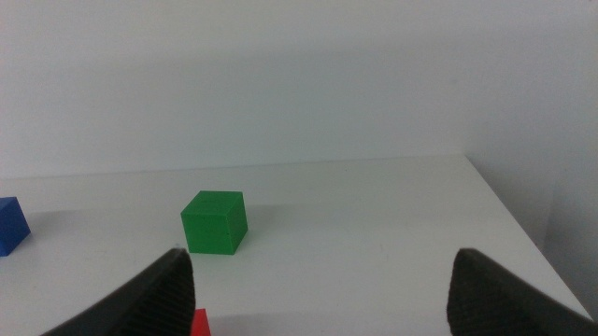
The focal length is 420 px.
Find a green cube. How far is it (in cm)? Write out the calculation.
Location: (215, 222)
Opposite edges: (182, 222), (247, 222)
Span in the image = 247 - 182 = 65 px
Physical span ≈ 7.2 cm
Depth = focal length × physical span / span in the image = 420 × 7.2 / 65 = 46.5 cm
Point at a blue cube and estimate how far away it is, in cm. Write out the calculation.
Location: (9, 225)
Opposite edges: (15, 197), (15, 247)
Span in the image = 247 - 197 = 50 px
Physical span ≈ 6.0 cm
Depth = focal length × physical span / span in the image = 420 × 6.0 / 50 = 50.4 cm
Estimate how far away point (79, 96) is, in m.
0.62
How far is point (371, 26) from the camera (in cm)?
57.0
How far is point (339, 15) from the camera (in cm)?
56.5
